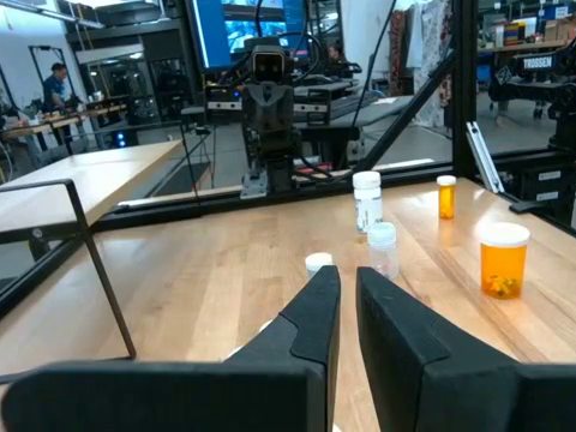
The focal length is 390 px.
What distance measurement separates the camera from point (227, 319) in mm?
415

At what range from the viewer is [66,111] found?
432.5 centimetres

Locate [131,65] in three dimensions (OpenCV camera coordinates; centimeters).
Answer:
(-165.8, -159.9, 421.1)

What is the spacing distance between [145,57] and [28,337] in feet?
13.804

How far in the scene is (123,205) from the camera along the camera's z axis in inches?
31.29

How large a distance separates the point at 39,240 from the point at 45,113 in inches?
189.30

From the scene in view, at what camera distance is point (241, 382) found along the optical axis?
0.035 meters

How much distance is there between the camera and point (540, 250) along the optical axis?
44.9 cm

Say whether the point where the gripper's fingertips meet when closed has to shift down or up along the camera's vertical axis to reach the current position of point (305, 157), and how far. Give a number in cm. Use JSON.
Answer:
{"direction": "up", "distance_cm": 13.8}

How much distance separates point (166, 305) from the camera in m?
0.461

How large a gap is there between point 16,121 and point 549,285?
16.778 ft

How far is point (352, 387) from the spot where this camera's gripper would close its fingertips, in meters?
0.228

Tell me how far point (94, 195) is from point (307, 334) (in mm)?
383

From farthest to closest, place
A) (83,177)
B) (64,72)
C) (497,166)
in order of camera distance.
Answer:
(64,72)
(497,166)
(83,177)

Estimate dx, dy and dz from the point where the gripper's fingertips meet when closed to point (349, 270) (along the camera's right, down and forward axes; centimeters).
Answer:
(6.0, 4.7, 36.7)

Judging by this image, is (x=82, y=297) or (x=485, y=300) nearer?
(x=485, y=300)

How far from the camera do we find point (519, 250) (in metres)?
0.352

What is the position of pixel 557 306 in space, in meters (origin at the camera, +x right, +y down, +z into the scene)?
(0.255, 0.086, 0.350)

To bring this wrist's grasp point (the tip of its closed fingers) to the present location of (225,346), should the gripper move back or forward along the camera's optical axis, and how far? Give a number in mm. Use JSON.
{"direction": "forward", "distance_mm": 266}

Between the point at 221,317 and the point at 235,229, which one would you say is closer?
the point at 221,317

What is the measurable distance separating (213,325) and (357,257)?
202 mm

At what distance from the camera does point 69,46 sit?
14.291 feet

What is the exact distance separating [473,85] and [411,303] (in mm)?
735

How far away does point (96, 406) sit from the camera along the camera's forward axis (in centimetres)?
3.6

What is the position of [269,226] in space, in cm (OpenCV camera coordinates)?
(-3.0, 1.7, 64.8)

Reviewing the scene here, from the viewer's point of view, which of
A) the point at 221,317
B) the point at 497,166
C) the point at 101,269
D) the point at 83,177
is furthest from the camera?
the point at 497,166

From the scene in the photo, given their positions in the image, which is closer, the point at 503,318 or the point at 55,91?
the point at 503,318
